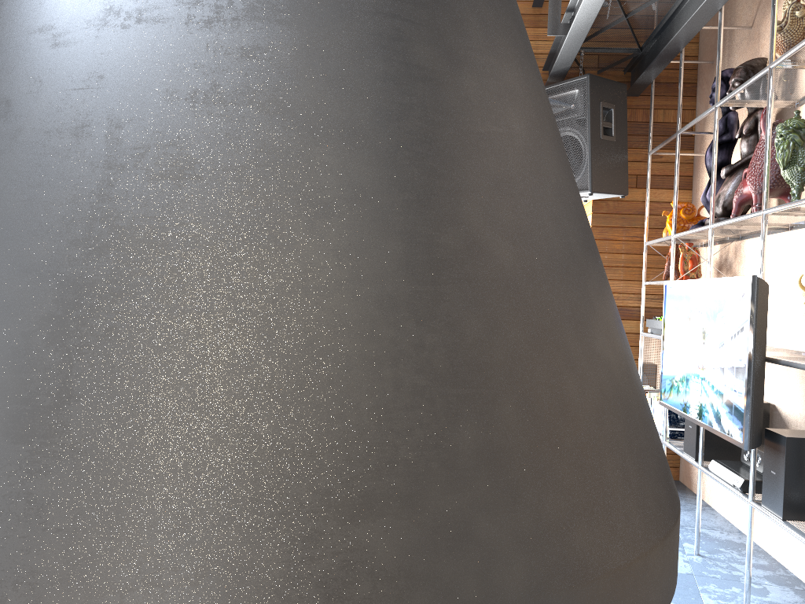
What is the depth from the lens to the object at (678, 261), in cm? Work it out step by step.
Edge pixels: (680, 242), (680, 279)
Physical size across the view ~ 22.8 cm
Size in the image = 279 - 242 = 37 px
Focal length ~ 700 px
Depth = focal length * physical size / size in the image = 700 * 22.8 / 37 = 431.4 cm
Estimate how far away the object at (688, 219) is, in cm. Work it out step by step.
Edge pixels: (662, 234), (706, 209)
Physical size across the view ~ 28.8 cm
Size in the image = sqrt((706 - 662)**2 + (234 - 209)**2) = 51 px
Depth = focal length * physical size / size in the image = 700 * 28.8 / 51 = 395.3 cm
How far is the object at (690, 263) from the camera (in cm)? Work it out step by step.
Edge pixels: (690, 242), (690, 278)
Physical size across the view ~ 20.8 cm
Size in the image = 278 - 242 = 36 px
Depth = focal length * physical size / size in the image = 700 * 20.8 / 36 = 404.4 cm
